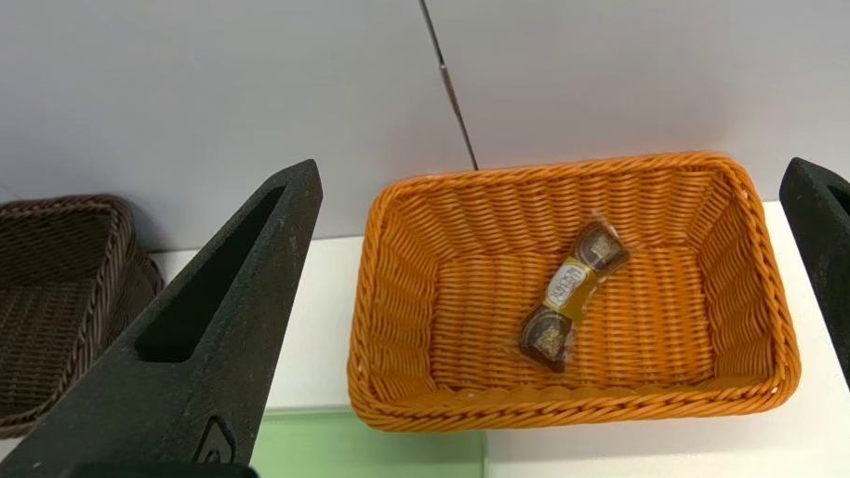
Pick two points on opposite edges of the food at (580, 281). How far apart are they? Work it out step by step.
Real span ≈ 12.0 cm
Endpoints: (535, 361), (612, 227)
Span in the image = √((612 − 535)² + (361 − 227)²) = 155 px
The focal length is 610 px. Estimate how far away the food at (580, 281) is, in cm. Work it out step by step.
Depth = focal length × real span ÷ span in the image = 610 × 12.0 ÷ 155 = 47.2 cm
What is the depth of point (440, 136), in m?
0.456
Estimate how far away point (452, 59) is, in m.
0.392
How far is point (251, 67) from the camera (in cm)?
39.7
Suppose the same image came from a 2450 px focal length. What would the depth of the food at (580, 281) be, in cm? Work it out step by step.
Depth = focal length × real span ÷ span in the image = 2450 × 12.0 ÷ 155 = 189.7 cm
